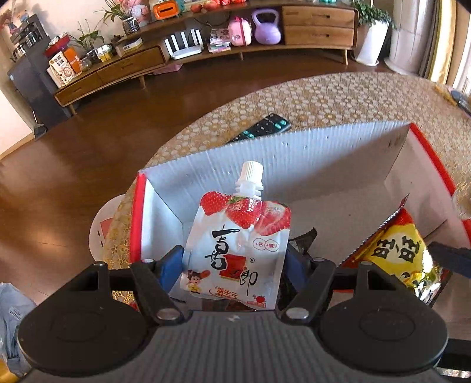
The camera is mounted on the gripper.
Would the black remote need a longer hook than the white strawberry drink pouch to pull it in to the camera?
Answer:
Yes
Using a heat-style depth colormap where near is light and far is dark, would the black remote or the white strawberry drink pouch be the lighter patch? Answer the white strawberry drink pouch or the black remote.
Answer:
The white strawberry drink pouch
